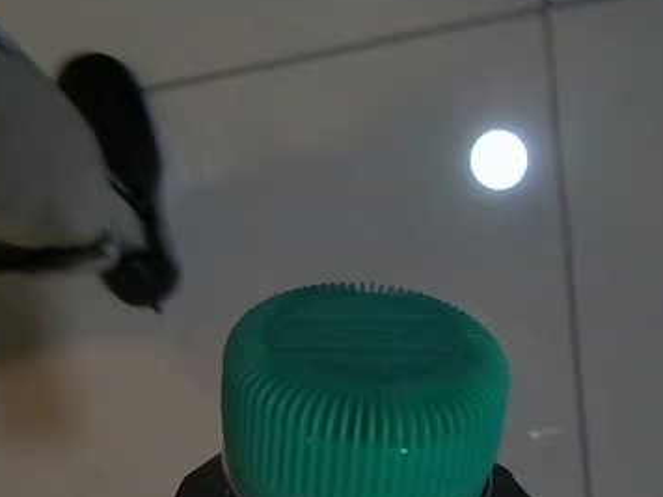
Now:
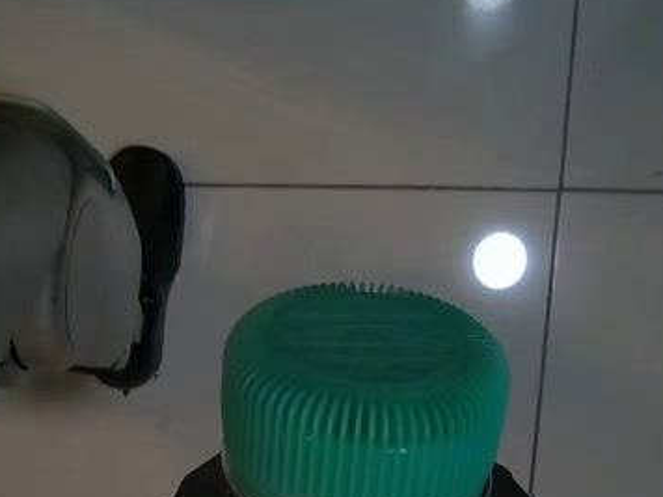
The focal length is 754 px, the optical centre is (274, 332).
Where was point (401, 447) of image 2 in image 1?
on the gripper
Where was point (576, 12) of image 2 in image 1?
out of view
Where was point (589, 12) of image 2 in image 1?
out of view
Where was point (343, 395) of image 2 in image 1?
on the gripper
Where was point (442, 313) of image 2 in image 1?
on the gripper
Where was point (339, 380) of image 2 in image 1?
on the gripper
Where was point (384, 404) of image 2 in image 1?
on the gripper
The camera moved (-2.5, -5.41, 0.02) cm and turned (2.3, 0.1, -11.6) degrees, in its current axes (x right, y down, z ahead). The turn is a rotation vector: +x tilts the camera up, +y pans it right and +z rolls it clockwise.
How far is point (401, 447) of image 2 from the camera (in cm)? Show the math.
In image 1: it moves with the camera, so can't triangulate
Depth ~ 6.6 cm
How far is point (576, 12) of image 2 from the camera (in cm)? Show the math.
In image 1: out of view, so can't triangulate
Depth ~ 57.7 cm
